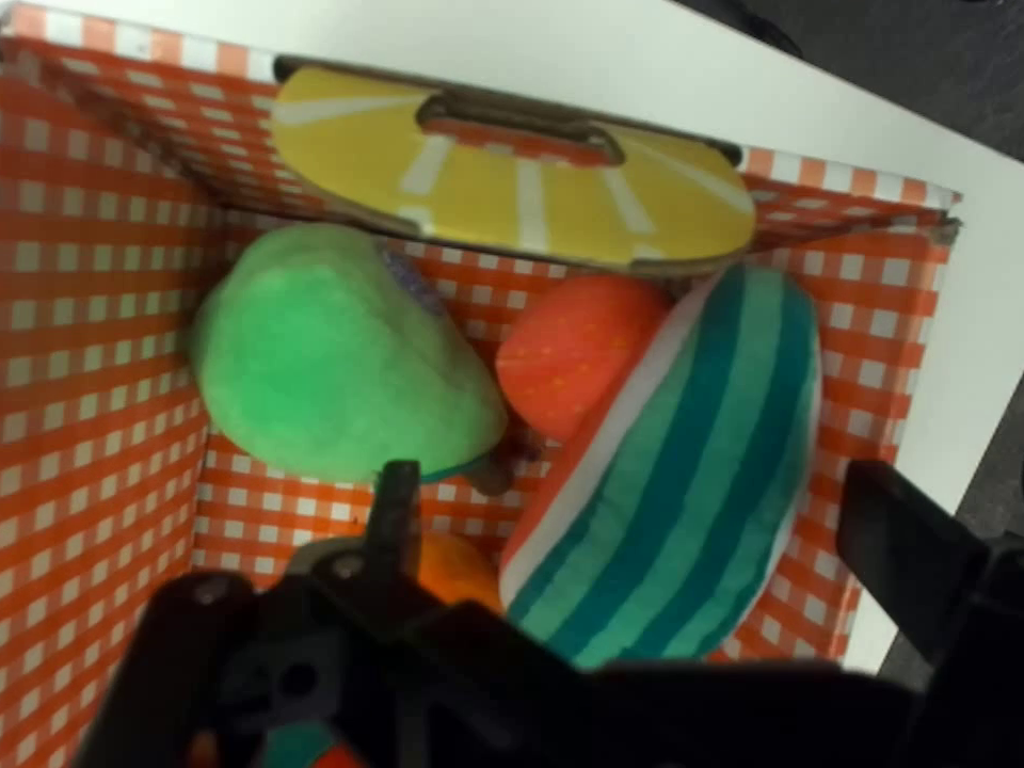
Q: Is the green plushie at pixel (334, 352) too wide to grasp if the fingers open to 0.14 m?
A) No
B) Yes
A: A)
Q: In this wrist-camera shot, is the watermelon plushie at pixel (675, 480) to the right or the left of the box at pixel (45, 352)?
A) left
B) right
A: B)
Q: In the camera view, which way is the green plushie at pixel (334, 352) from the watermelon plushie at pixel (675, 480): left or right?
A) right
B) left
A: B)
